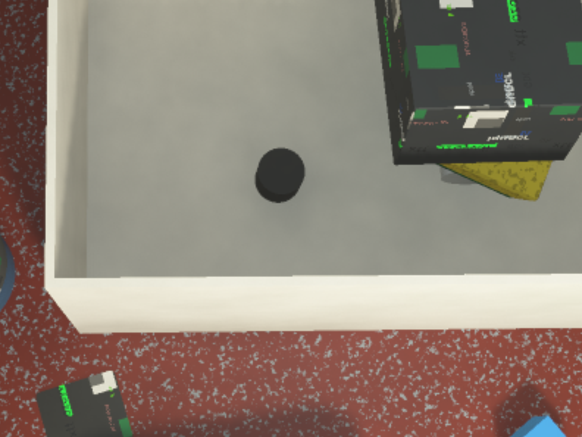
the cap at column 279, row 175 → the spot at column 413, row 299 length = 18 centimetres
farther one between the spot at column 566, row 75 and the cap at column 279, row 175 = the cap at column 279, row 175
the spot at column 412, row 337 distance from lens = 79 centimetres
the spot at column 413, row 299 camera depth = 63 centimetres
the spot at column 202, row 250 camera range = 78 centimetres
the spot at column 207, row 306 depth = 64 centimetres
